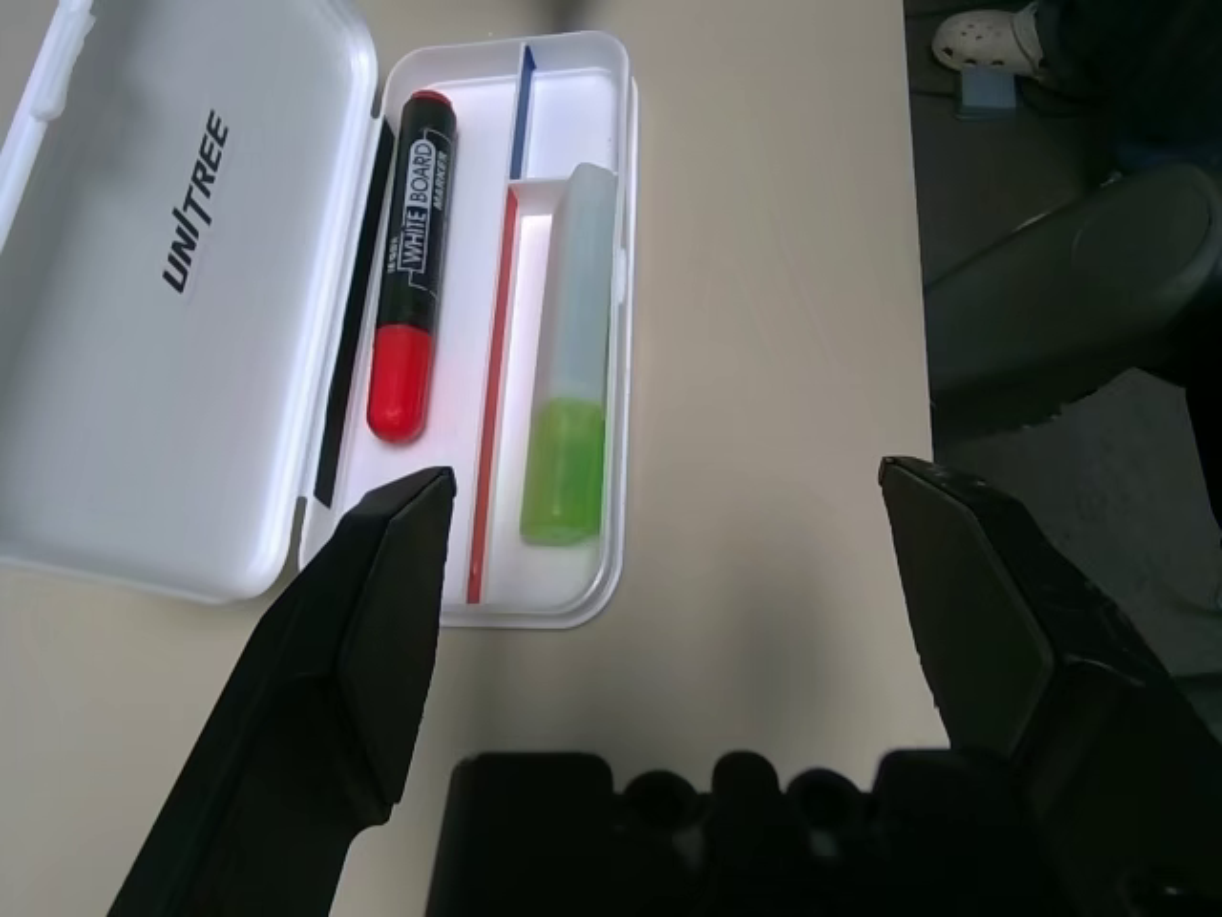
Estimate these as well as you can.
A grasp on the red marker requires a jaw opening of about 1.6 cm.
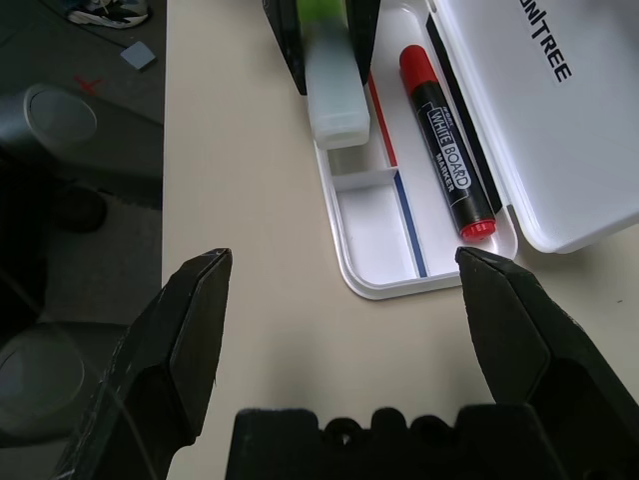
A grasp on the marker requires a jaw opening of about 1.8 cm.
